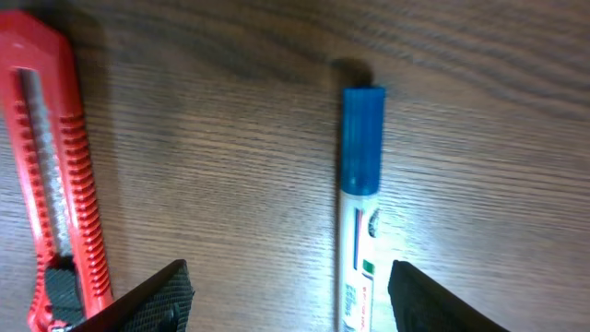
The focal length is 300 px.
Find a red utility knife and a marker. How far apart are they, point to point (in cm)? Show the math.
Red utility knife: pixel (40, 93), depth ≈ 10.9 cm
Marker: pixel (363, 98), depth ≈ 10.1 cm
Difference across the image ≈ 11.7 cm
Depth difference = 10.9 − 10.1 = 0.8 cm
Total distance = √(difference across the image² + depth difference²) = √(11.7² + 0.8²) = 11.7 cm
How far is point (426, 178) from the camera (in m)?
0.12
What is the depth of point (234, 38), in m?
0.11
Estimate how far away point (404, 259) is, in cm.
13.9
